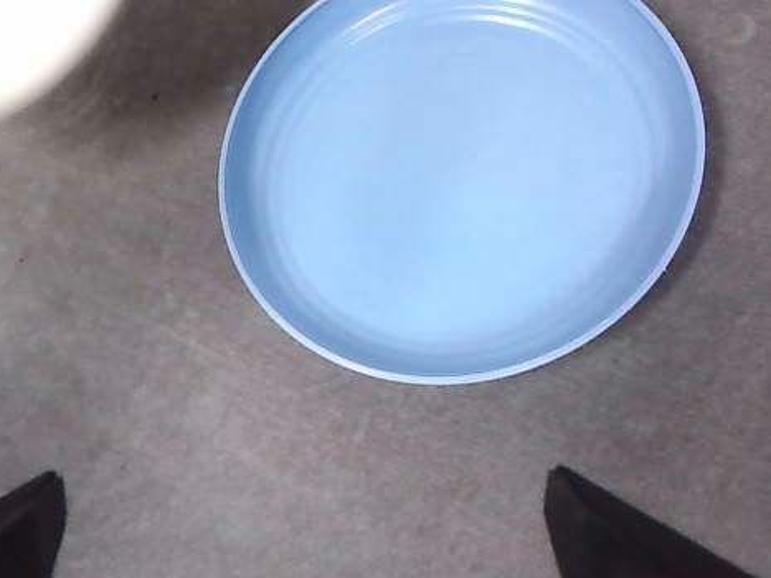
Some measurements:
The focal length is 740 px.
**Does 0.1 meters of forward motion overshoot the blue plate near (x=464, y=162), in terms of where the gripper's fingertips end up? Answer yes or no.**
No.

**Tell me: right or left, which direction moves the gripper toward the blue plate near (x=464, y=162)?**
Right.

